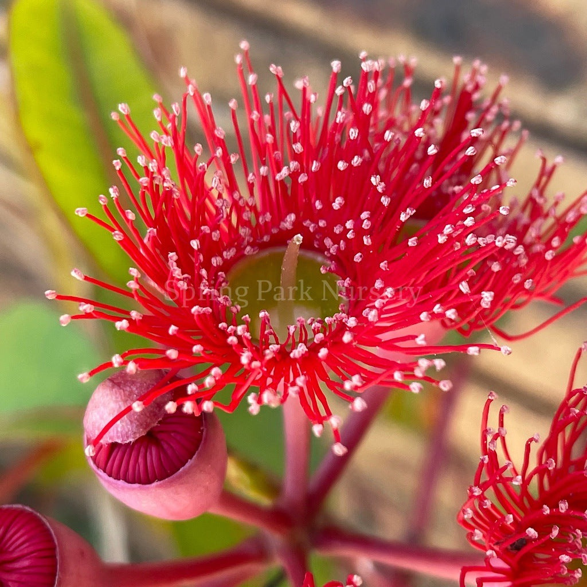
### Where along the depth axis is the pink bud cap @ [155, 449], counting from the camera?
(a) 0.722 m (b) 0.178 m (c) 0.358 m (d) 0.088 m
d

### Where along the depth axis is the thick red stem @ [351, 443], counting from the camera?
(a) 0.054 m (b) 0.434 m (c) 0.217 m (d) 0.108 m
d

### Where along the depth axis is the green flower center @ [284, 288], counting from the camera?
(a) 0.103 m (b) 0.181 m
a

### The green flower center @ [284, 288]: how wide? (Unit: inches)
0.5 in

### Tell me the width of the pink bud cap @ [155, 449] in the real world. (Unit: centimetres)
1.6 cm

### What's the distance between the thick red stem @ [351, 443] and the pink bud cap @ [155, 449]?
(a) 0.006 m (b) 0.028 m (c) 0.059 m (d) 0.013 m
b

